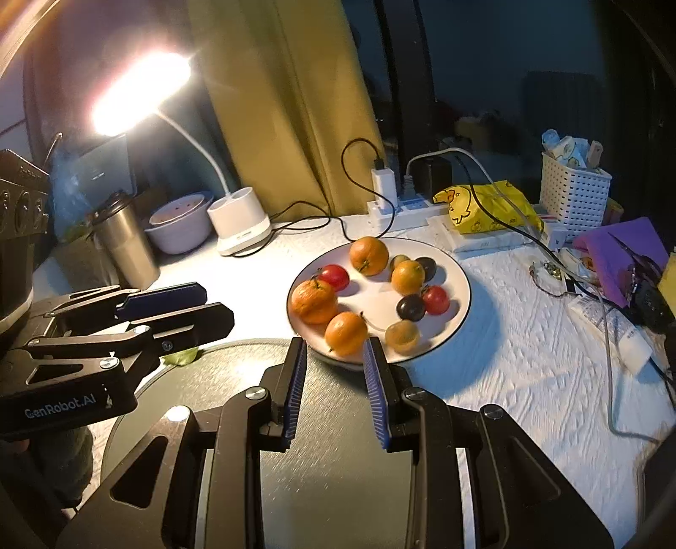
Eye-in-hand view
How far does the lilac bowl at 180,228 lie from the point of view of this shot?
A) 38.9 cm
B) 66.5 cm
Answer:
A
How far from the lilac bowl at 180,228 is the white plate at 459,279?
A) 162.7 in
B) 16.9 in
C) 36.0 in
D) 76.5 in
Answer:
B
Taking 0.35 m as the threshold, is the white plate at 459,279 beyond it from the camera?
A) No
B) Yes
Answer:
A
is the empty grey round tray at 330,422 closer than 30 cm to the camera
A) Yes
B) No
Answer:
A
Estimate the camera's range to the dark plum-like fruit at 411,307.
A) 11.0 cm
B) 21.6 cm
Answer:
B
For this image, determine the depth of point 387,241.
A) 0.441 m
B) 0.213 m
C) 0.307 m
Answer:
C
